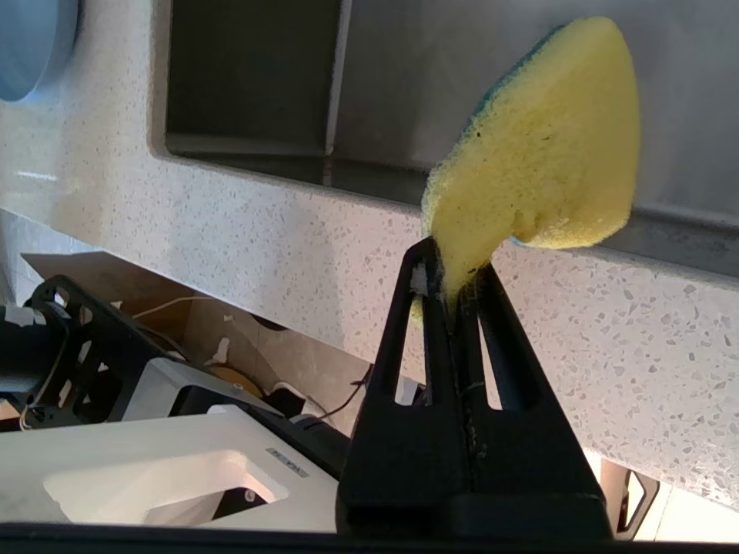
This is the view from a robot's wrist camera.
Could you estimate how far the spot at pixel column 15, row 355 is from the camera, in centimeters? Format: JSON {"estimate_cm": 49.3}
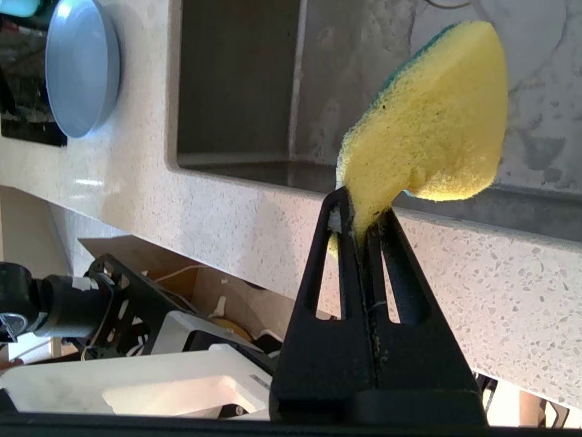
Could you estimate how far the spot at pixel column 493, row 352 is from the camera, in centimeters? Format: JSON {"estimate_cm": 25.4}
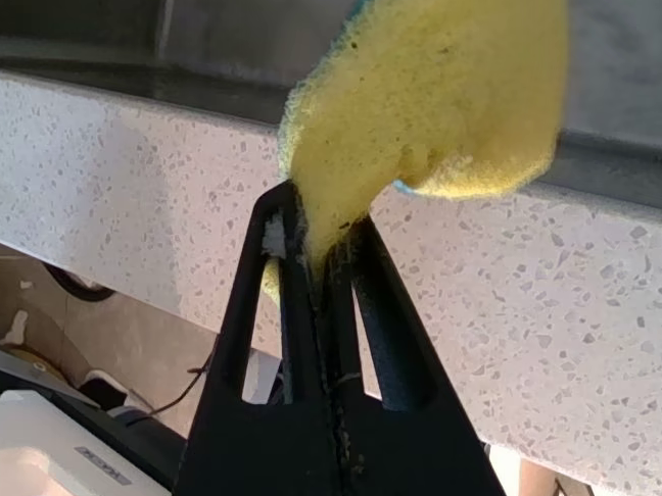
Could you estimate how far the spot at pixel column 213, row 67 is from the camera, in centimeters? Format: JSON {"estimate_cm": 55.1}
